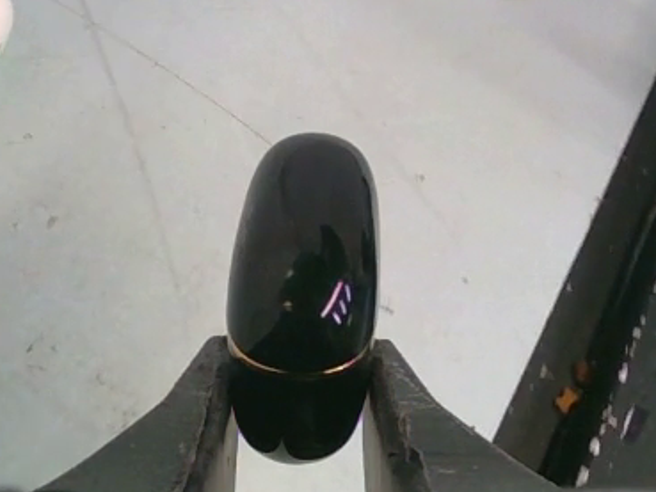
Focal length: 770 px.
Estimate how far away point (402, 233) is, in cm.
29.1
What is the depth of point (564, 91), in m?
0.346
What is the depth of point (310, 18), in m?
0.318
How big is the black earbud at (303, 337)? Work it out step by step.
Real span ~ 5.3 cm
Edge pixels: (303, 135), (303, 460)
Span in pixels = 460 - 135 = 325 px
